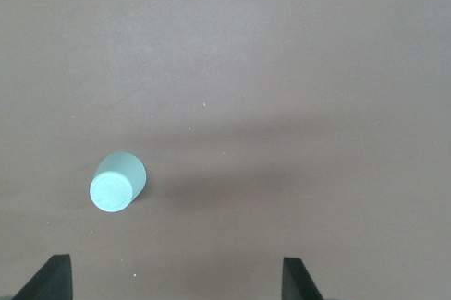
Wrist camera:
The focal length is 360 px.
> Q: lateral offset of the light blue tapered cup at pixel [119, 180] from the end effector's fingertips. [cm]
9.7 centimetres to the left
> Please report the distance between the lens and the light blue tapered cup at pixel [119, 180]. [cm]
46.7 centimetres
